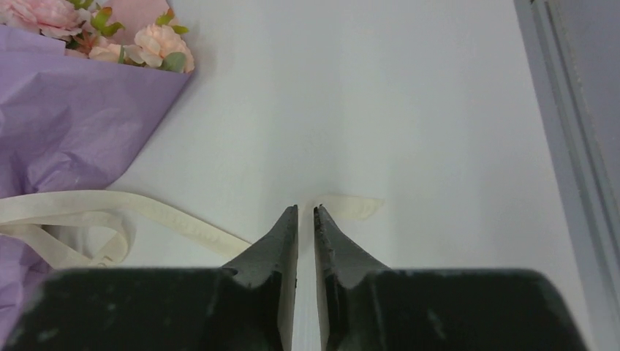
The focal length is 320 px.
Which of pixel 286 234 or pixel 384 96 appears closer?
pixel 286 234

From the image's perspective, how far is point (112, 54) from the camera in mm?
342

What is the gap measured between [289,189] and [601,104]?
1.176ft

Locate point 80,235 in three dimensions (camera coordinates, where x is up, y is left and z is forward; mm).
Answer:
(-65, 251, 345)

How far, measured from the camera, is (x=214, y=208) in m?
0.343

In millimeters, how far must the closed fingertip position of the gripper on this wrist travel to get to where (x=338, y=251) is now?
60

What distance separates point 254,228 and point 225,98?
0.166 meters

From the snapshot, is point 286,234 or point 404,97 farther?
point 404,97

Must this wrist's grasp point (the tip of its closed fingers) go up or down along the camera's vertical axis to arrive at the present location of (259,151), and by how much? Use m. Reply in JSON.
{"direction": "up", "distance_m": 0.045}

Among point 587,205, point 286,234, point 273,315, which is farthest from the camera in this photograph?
point 587,205

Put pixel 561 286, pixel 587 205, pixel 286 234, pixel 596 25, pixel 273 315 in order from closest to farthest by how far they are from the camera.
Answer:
pixel 273 315
pixel 286 234
pixel 561 286
pixel 587 205
pixel 596 25

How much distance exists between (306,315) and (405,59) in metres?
0.311

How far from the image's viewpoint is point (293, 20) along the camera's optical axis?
1.362 ft

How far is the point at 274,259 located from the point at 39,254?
340 mm

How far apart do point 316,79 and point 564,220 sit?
0.303m

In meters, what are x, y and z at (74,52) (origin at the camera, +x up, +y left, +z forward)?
(0.132, 0.248, 0.332)

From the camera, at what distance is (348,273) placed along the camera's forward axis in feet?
0.241

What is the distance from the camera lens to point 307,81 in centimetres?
38.5

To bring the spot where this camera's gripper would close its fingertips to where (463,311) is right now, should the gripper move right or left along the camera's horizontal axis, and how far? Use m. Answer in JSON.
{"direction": "right", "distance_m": 0.017}

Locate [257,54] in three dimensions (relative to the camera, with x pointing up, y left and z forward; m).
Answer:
(0.156, 0.065, 0.403)

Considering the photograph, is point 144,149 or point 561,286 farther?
point 144,149

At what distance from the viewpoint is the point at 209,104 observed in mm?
385

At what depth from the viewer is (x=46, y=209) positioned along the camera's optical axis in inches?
12.00

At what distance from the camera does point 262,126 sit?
0.370m

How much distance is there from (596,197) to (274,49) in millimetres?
395

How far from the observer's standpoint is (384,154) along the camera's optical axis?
13.68 inches

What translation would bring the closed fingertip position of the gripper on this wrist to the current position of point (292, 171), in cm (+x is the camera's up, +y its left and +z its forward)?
(2.2, 1.6, 20.0)
